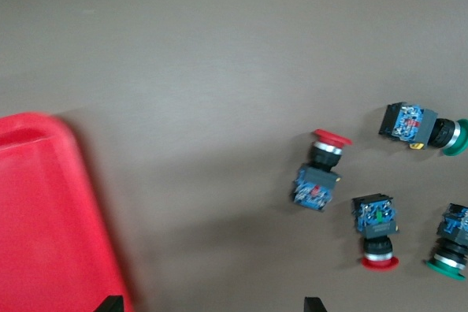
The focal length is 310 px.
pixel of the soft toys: not in the image
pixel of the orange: not visible
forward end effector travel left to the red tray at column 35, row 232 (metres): 0.17
